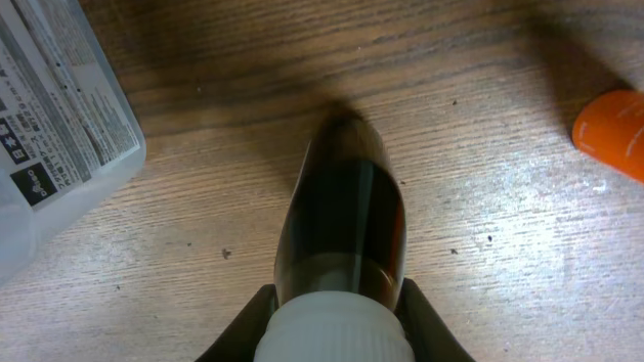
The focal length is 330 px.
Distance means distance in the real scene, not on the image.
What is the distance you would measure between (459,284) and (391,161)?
0.079 meters

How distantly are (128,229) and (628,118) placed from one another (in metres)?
0.219

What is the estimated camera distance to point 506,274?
0.168 metres

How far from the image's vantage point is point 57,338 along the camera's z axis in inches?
8.42

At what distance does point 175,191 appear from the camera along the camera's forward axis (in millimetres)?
161

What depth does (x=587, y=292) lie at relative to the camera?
169 mm

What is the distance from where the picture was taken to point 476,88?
0.430 feet

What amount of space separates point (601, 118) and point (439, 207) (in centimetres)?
6.8

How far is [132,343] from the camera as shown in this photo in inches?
8.27

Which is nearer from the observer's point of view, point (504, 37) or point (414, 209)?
point (504, 37)

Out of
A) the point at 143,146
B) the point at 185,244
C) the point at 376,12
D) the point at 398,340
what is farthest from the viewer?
the point at 185,244

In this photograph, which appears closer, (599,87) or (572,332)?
(599,87)

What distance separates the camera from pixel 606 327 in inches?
6.98

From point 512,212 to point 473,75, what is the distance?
0.067m

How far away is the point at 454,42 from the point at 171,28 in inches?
4.31

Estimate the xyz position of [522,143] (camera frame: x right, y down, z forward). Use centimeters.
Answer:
(8.4, -1.6, 13.9)

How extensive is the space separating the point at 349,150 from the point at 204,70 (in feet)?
0.234

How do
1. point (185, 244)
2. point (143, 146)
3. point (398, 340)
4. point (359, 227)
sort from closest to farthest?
point (398, 340) < point (359, 227) < point (143, 146) < point (185, 244)

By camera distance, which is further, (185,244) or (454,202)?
(185,244)

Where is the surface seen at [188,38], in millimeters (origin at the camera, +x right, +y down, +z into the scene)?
(-53, -57, 130)

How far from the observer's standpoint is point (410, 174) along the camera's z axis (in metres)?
0.148

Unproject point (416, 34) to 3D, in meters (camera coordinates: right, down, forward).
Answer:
(0.035, -0.055, 0.124)

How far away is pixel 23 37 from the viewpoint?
97 mm
